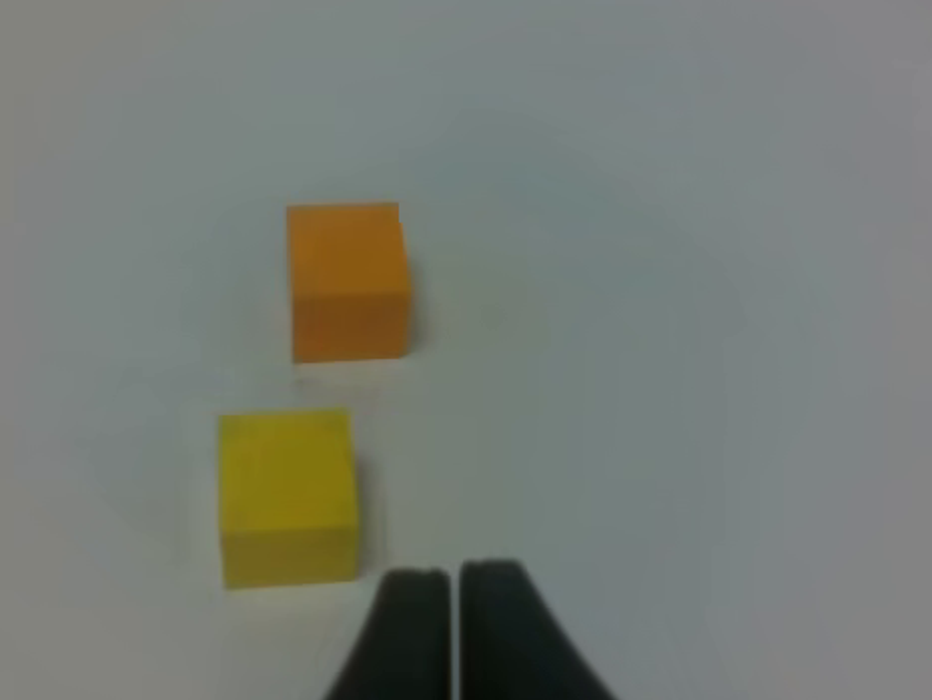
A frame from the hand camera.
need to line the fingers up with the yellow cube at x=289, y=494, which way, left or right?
left
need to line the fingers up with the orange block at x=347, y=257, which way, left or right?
left
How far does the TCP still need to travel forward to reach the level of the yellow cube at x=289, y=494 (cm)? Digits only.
21.2
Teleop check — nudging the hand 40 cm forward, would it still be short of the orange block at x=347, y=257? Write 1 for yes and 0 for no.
0
